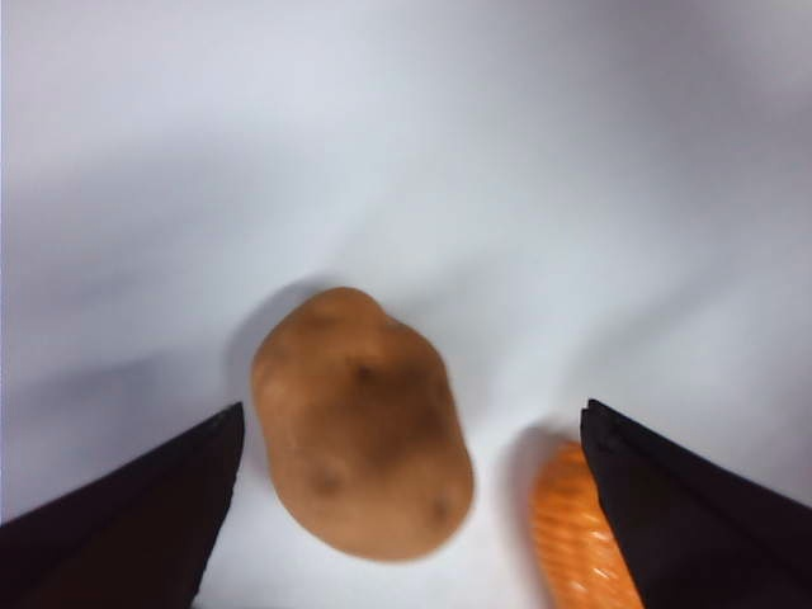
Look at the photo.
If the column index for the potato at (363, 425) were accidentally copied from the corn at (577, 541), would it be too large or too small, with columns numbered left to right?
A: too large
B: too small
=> A
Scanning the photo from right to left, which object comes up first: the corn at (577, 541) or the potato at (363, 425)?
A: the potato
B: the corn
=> B
